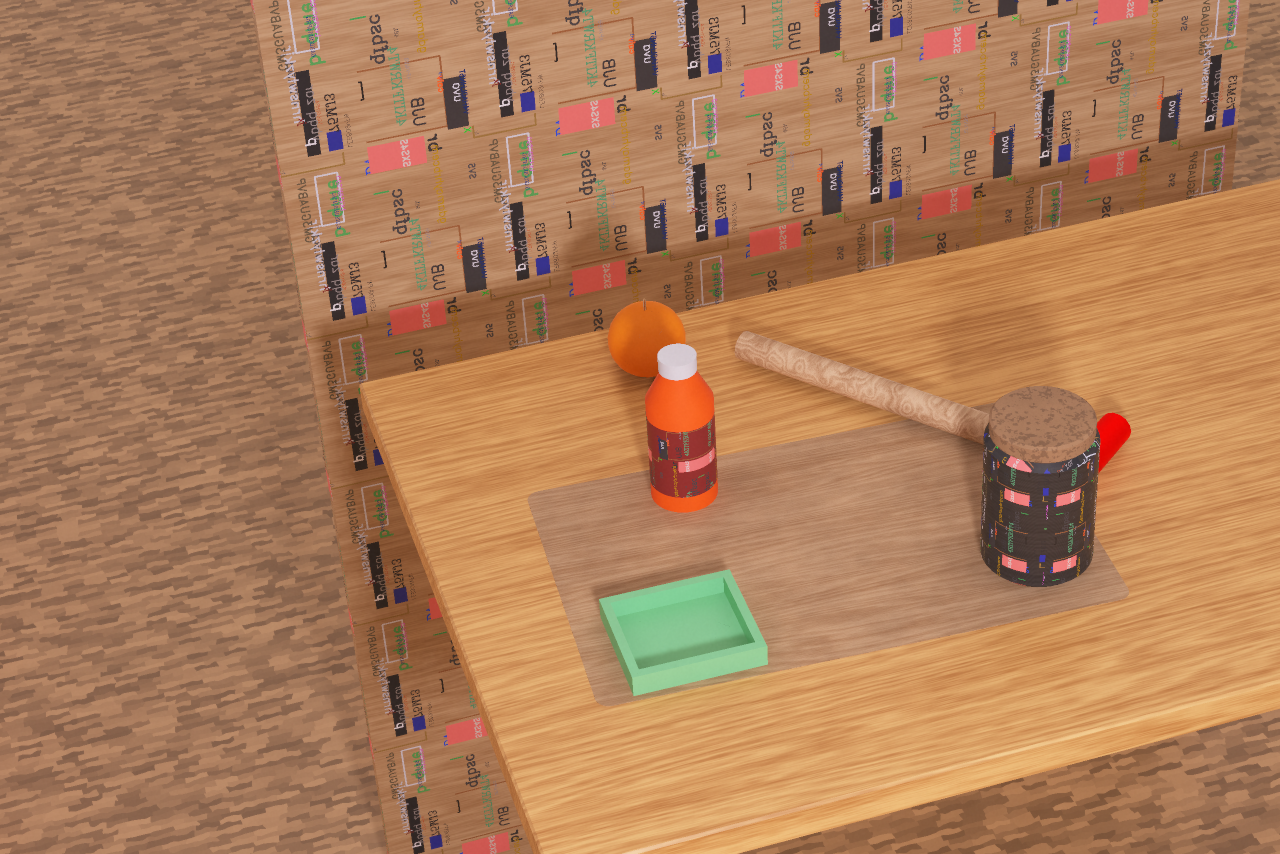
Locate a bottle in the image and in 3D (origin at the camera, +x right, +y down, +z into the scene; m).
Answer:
[681,433], at (0.032, 0.005, 2.032)

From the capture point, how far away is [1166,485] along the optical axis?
2.074 m

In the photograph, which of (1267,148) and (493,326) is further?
(1267,148)

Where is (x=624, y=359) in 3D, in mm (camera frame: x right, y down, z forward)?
(-13, -56, 2199)

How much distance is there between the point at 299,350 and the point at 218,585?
0.521 metres

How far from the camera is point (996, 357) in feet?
7.290

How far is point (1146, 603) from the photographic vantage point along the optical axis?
6.448ft

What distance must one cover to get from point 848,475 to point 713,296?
0.550 metres

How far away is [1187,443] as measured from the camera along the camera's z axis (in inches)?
83.28

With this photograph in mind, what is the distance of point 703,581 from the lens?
1.984 meters

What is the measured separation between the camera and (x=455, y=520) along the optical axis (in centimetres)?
208.8

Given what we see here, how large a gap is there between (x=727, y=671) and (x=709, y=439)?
20.9 cm

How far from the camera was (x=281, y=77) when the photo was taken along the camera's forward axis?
2339 mm

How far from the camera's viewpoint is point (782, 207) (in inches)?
101.74

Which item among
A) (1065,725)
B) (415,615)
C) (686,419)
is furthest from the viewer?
(415,615)

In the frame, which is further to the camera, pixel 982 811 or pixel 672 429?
pixel 982 811

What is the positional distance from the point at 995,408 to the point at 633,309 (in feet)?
1.252

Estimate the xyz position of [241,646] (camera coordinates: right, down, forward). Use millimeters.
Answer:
(-501, 276, 3316)
